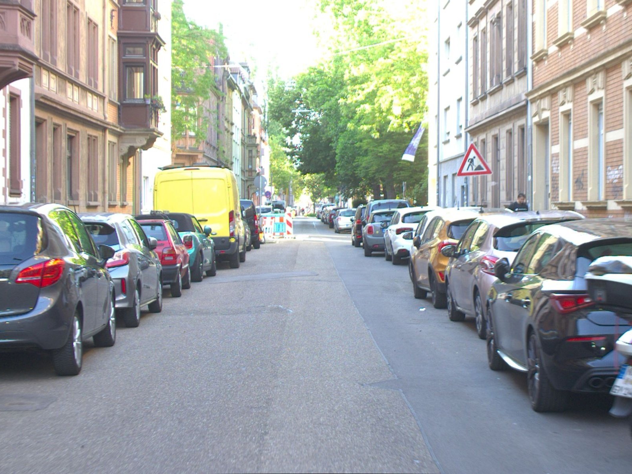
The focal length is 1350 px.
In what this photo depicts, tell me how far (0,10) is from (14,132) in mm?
4036

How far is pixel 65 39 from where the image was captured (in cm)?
3462

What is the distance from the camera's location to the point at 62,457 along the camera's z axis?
870cm

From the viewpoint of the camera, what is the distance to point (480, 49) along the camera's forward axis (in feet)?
155

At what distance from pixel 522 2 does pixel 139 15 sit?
1452 cm

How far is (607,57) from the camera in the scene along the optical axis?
86.8ft

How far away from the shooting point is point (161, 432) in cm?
954

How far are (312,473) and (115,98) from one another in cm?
3512

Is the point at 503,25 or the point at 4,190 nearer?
the point at 4,190

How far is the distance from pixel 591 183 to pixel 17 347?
61.3 ft

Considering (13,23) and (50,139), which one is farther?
(50,139)

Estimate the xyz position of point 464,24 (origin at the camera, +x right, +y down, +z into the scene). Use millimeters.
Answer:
(5769, -8178, 52460)

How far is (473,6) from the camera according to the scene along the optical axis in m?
49.8

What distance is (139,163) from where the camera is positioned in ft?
158

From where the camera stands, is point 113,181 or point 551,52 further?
point 113,181

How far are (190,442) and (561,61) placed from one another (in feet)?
78.5

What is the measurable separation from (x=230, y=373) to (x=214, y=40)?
58394mm

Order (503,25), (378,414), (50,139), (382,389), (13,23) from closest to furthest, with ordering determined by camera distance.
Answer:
1. (378,414)
2. (382,389)
3. (13,23)
4. (50,139)
5. (503,25)

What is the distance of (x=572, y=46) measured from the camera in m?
29.9

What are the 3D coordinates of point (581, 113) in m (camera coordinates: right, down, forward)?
(5.77, -2.67, 29.38)

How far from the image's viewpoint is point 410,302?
22.3m

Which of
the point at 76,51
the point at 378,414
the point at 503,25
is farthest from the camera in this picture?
the point at 503,25

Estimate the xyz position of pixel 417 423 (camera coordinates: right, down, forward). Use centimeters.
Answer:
(75, 136, 996)
